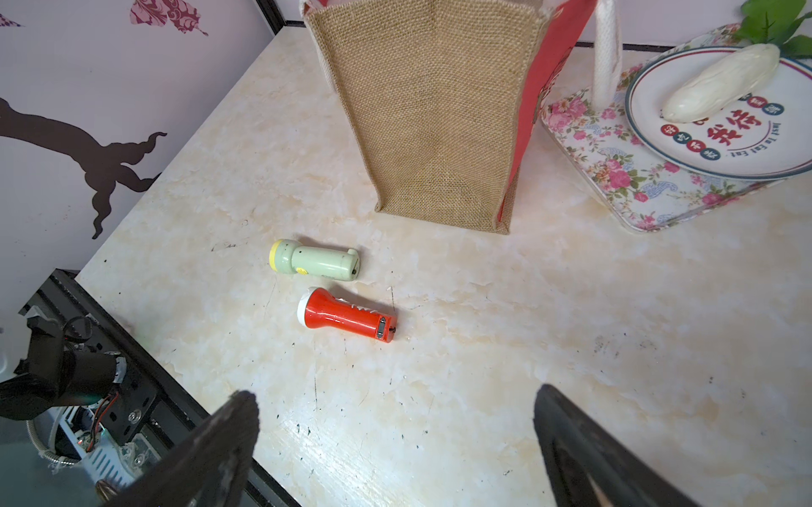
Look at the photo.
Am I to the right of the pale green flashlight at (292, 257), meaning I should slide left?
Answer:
Yes
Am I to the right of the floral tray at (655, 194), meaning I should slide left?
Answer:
No
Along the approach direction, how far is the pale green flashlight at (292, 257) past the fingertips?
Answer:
Roughly 27.4 centimetres
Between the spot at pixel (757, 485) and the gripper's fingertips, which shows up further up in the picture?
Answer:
The gripper's fingertips
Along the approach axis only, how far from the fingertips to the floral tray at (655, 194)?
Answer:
Roughly 26.9 centimetres
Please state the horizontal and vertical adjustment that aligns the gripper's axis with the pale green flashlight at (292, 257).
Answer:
Left by 14.3 centimetres; down by 10.0 centimetres
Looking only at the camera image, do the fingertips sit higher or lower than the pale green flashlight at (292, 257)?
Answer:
Lower
